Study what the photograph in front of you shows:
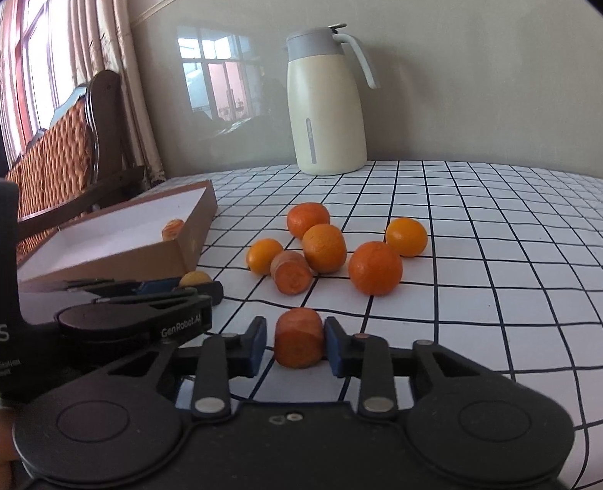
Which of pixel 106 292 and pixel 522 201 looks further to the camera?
pixel 522 201

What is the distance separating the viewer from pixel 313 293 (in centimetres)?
21.3

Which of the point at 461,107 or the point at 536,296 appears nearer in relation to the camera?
the point at 536,296

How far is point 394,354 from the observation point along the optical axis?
0.088m

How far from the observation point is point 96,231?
0.412 m

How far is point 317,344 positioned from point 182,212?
0.364 metres

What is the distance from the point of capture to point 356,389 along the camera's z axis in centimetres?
13.2

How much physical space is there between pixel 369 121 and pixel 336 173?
163mm

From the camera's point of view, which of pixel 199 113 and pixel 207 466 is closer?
pixel 207 466

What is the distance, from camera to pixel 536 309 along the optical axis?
147mm

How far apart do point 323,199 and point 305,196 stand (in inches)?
1.40

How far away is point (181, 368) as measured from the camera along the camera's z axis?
8.1 cm

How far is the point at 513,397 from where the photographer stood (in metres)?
0.048

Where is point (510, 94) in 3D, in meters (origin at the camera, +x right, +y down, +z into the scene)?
(0.414, -0.303, 0.397)

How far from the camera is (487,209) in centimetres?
29.3

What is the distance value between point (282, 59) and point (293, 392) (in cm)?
63.0

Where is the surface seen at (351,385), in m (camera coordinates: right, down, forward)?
(0.026, 0.073, 0.136)

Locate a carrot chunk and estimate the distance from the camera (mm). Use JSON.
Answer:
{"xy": [299, 342], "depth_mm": 132}
